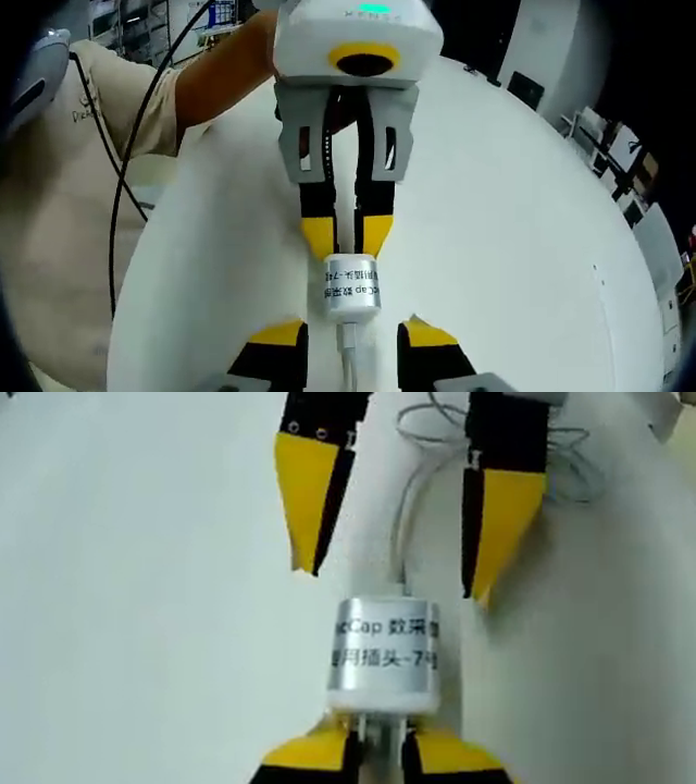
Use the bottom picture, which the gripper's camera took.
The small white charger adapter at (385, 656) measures 3.1 cm across.
